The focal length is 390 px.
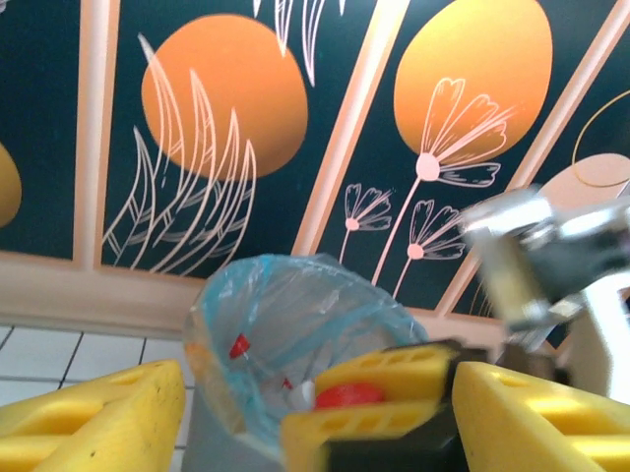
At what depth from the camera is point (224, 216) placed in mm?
638

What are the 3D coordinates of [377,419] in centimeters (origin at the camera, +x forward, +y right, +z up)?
(12.4, 2.1, -5.8)

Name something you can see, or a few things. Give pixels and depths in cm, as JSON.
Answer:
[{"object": "bin", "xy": [286, 324], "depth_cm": 55.2}]

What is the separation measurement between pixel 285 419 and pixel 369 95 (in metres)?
0.52

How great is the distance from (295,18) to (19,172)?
1.443 ft

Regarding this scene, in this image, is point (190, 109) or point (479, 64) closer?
point (190, 109)

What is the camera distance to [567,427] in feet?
0.23

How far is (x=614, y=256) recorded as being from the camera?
0.312 ft

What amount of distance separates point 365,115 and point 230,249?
12.33 inches

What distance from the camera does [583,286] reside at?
0.10m

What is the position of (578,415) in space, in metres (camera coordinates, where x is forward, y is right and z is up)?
(0.070, 0.048, -0.032)

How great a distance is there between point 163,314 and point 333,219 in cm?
35.8

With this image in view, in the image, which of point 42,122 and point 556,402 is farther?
point 42,122

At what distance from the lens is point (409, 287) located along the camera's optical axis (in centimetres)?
79.5

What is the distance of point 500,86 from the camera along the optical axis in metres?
0.61

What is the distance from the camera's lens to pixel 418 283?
0.79 meters

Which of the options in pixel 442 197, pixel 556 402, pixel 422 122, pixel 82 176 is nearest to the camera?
pixel 556 402

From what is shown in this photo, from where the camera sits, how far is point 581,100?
64.5 centimetres
